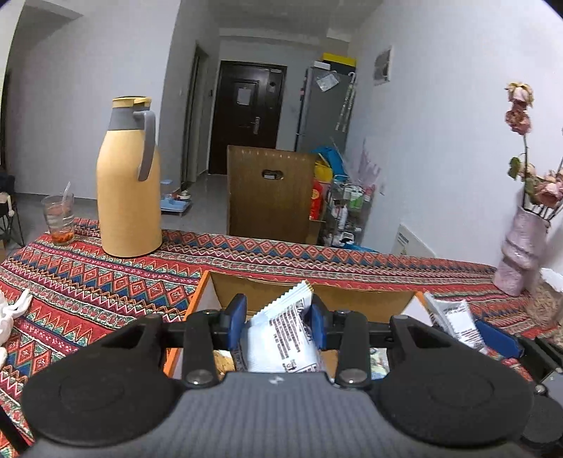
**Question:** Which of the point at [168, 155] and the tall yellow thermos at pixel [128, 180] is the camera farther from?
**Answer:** I think the point at [168, 155].

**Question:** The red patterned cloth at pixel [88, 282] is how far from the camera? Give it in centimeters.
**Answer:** About 36.8 cm.

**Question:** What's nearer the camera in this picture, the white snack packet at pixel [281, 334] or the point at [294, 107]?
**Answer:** The white snack packet at pixel [281, 334] is the nearer one.

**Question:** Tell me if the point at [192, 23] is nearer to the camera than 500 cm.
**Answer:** yep

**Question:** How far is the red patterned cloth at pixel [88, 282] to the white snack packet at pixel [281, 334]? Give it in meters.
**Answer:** Looks like 0.410 m.

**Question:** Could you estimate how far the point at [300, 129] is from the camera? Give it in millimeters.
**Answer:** Its depth is about 2807 mm.

